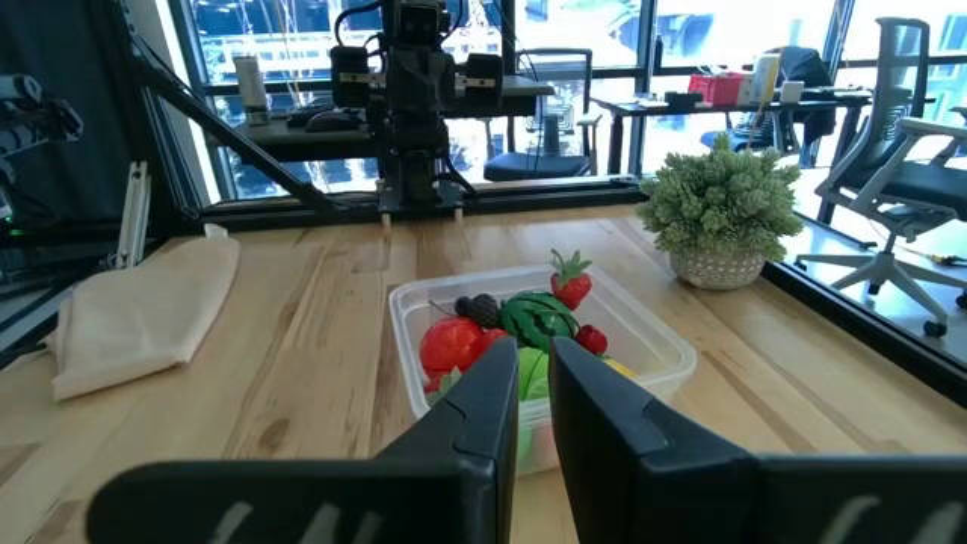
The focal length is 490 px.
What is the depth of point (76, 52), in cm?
67.9
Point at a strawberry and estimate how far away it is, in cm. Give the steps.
Location: (568, 280)
Opposite edges: (552, 279), (590, 280)
Size in pixels = √((590 - 552)² + (280 - 279)²) = 38 px
True size ≈ 3.1 cm
Distance = focal length · true size / size in pixels = 490 · 3.1 / 38 = 40.0 cm
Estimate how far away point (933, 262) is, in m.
2.87
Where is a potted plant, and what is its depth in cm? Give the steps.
Location: (716, 210)
Opposite edges: (663, 250), (783, 166)
Size in pixels = √((783 - 663)² + (250 - 166)²) = 146 px
True size ≈ 13.8 cm
Distance = focal length · true size / size in pixels = 490 · 13.8 / 146 = 46.3 cm
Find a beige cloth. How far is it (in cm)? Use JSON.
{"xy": [139, 312], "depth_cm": 50.9}
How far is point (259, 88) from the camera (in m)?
1.18
